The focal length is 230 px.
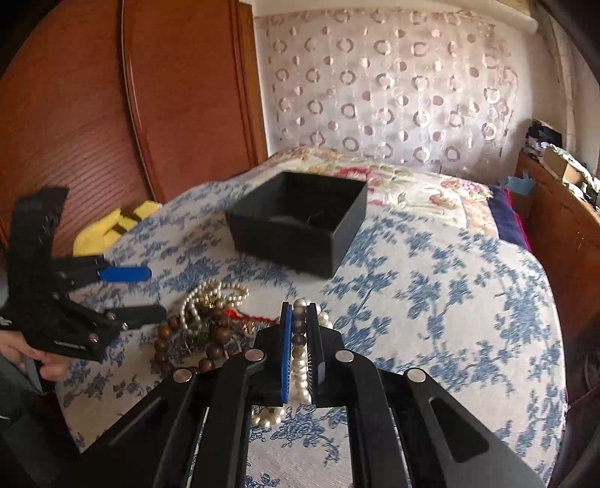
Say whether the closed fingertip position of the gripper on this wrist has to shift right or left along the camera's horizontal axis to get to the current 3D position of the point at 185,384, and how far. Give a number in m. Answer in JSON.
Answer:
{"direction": "left", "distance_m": 0.039}

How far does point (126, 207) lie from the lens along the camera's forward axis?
0.576 m

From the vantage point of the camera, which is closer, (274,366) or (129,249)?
(274,366)

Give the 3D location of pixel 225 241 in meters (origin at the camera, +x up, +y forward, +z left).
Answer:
(0.015, 0.296, 0.098)

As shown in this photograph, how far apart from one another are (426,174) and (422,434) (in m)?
1.365

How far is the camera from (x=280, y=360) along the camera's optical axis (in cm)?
7.9

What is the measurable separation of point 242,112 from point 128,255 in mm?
1205

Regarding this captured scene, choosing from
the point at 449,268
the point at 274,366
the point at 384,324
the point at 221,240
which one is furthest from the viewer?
the point at 221,240

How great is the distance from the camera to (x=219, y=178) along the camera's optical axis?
1.178 m

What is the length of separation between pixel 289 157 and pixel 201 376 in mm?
1383

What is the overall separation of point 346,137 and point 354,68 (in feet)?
2.210

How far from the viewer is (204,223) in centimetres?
34.0

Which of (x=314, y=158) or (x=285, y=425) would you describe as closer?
(x=285, y=425)

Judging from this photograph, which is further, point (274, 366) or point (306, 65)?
point (306, 65)

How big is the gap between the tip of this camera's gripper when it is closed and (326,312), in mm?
75

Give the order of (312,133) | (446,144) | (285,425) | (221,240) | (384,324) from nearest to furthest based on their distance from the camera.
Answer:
(285,425), (384,324), (221,240), (446,144), (312,133)

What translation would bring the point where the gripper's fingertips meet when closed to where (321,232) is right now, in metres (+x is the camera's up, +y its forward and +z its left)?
(0.054, 0.065, -0.018)

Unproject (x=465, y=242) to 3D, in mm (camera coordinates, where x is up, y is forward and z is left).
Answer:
(14, 250, -222)

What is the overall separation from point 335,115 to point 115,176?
5.963 feet

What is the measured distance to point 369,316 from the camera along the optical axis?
191 mm

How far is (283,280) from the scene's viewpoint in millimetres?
234

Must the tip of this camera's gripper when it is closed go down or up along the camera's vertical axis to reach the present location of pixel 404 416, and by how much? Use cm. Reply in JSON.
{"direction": "down", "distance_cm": 1.7}

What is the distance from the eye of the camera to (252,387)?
6.9 cm

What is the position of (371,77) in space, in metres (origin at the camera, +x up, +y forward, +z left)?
(1.463, 1.440, -0.606)

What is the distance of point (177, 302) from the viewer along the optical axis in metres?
0.220

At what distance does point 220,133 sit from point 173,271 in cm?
109.3

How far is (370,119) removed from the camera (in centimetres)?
169.9
